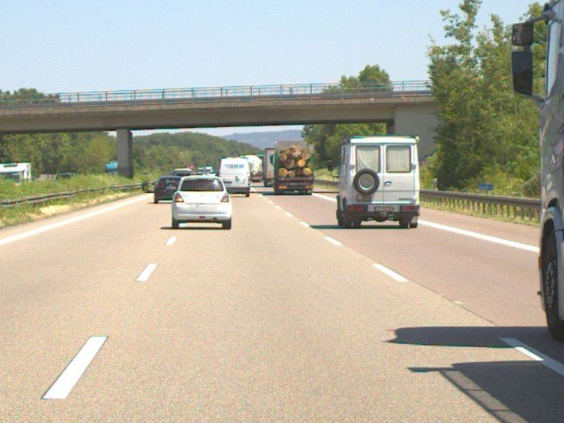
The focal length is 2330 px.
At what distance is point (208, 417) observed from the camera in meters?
14.8

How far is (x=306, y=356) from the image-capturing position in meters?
19.9

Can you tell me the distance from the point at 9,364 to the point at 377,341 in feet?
13.6

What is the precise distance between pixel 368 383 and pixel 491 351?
335cm

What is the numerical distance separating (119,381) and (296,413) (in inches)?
102

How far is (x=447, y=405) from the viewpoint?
51.8 feet

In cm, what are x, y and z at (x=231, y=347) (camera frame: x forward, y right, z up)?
(2093, -46, -122)

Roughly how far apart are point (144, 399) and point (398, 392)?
1.89m

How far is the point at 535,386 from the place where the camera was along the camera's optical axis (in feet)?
56.2

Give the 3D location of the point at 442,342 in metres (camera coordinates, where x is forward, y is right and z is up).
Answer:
(21.59, 1.48, -1.20)

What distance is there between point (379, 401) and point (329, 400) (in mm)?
358

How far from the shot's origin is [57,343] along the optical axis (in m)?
21.0

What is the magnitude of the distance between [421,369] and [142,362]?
2320 mm

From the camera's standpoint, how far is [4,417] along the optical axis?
14.8m

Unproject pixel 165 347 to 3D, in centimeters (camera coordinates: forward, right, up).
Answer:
(2083, -104, -121)

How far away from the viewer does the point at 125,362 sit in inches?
757

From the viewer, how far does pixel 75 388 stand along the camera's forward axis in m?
16.7

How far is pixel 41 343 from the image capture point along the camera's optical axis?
2092 cm
